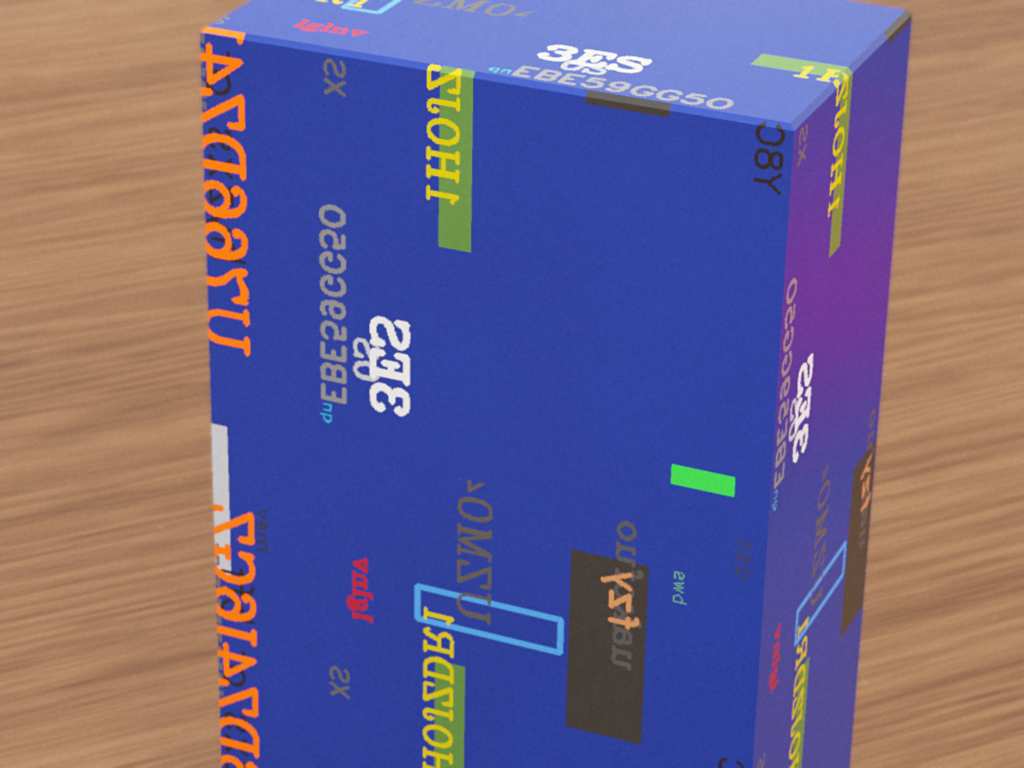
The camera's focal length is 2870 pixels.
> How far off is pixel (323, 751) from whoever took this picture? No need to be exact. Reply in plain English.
The estimated depth of pixel (323, 751) from the camera is 47 centimetres.
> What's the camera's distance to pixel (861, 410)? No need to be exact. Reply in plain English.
Relative to the camera, pixel (861, 410) sits at a depth of 46 centimetres.
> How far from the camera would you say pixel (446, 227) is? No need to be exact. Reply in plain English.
The camera sees pixel (446, 227) at a depth of 42 centimetres.
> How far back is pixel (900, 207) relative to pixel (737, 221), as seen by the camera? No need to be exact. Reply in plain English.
The depth gap between pixel (737, 221) and the farther pixel (900, 207) is 40 centimetres.
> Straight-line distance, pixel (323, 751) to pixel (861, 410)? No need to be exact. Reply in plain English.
As the crow flies, pixel (323, 751) to pixel (861, 410) is 10 centimetres.
